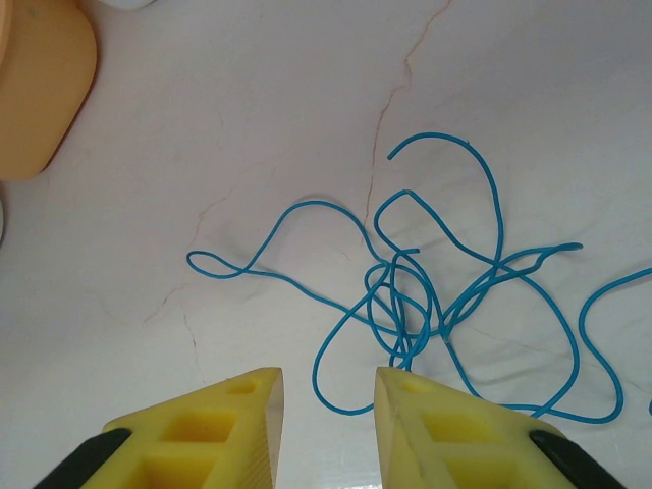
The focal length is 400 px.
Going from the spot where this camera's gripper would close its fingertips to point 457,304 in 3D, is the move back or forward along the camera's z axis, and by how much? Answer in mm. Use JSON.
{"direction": "forward", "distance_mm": 76}

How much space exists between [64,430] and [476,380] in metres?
0.299

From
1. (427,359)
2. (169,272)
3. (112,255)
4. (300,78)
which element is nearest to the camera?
(427,359)

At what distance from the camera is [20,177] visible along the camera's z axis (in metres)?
0.302

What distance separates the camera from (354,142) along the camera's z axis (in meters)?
0.194

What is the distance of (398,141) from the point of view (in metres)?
0.184

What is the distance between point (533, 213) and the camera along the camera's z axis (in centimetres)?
15.8

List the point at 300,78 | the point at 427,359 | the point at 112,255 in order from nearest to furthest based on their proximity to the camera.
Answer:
1. the point at 427,359
2. the point at 300,78
3. the point at 112,255

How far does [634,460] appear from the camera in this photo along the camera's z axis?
142 millimetres

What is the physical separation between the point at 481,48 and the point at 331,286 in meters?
0.125

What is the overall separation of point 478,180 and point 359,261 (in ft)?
0.210

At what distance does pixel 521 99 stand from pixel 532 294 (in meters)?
0.079

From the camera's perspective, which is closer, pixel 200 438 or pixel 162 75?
pixel 200 438

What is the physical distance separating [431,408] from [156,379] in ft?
0.746

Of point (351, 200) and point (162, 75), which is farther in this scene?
point (162, 75)

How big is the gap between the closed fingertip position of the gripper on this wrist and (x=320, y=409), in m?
0.116

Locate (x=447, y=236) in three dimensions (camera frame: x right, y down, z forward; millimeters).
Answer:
(54, -3, 173)

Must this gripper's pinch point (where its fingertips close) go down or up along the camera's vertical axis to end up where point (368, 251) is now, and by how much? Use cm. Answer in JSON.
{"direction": "up", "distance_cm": 3.1}

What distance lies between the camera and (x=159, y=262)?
0.829ft

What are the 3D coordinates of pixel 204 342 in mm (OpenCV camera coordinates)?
(-70, 58, 235)

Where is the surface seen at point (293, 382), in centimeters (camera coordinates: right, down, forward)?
(-1.6, 7.1, 20.7)

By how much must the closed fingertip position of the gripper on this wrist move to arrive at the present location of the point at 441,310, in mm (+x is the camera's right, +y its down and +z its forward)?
(50, -5, 80)

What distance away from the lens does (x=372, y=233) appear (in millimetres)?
189

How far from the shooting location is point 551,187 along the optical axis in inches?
6.12

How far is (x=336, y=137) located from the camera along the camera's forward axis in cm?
19.8

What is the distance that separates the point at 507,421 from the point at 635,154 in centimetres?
12.9

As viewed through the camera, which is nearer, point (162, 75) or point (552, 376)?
point (552, 376)
